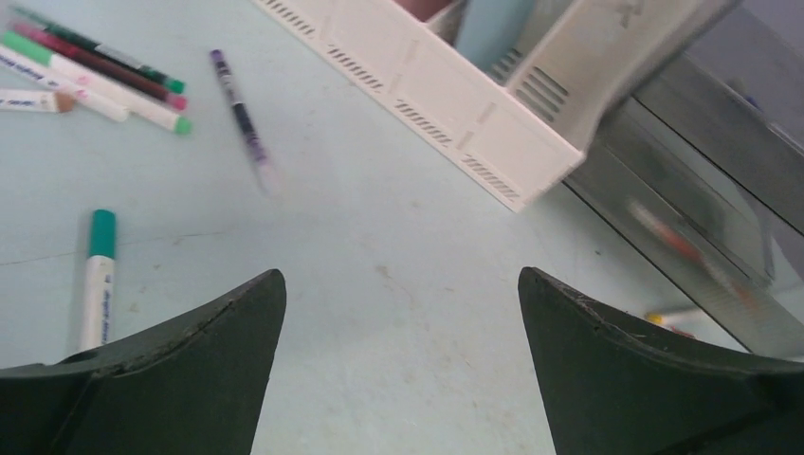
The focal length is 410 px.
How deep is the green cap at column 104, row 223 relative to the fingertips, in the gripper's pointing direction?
In the gripper's forward direction, the gap from the tips to the green cap at column 104, row 223 measures 2.9 in.
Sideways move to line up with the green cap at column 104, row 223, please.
For the fingers to line up with the green cap at column 104, row 223, the hand should shift 6.8 in to the left.
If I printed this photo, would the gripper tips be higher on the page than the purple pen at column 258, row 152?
No.
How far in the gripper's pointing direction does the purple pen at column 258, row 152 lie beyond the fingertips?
The along-axis distance from the fingertips to the purple pen works out to 6.1 in.
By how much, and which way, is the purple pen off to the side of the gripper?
To line the gripper up with the purple pen, it needs to move 4.2 in to the left.
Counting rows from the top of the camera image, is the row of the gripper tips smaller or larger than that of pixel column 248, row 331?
The row number is smaller for the gripper tips.
